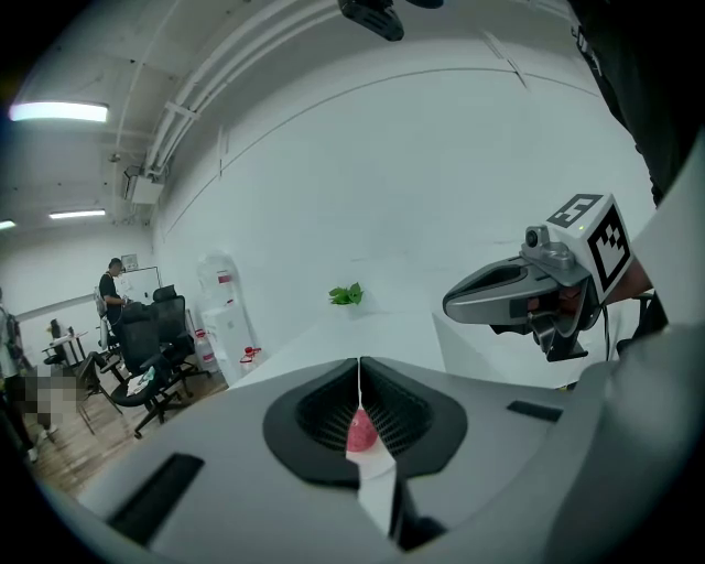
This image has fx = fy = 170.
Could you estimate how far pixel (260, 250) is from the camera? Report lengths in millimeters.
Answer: 1133 mm
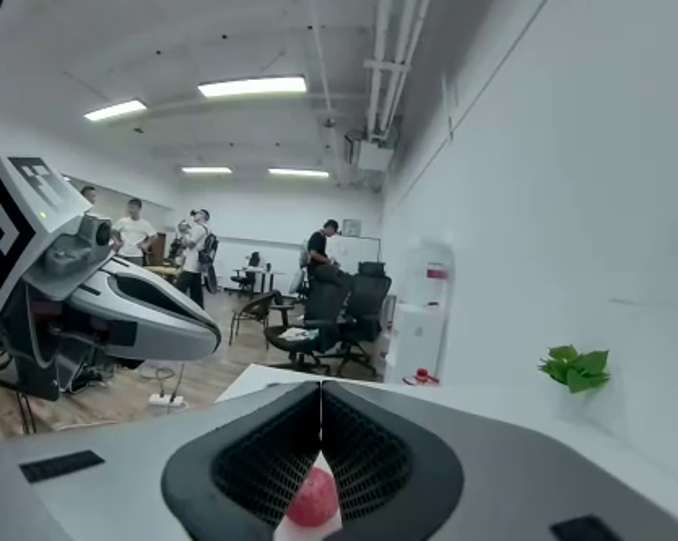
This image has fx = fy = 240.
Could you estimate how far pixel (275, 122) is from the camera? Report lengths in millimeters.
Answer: 3360 mm
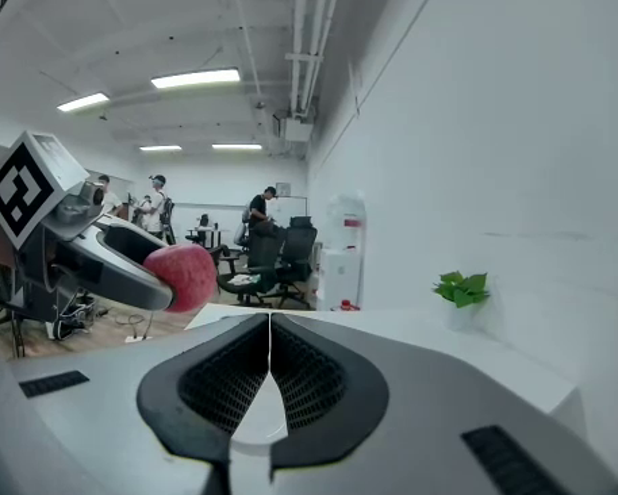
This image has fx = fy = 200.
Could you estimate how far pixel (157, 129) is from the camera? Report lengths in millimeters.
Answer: 3365 mm
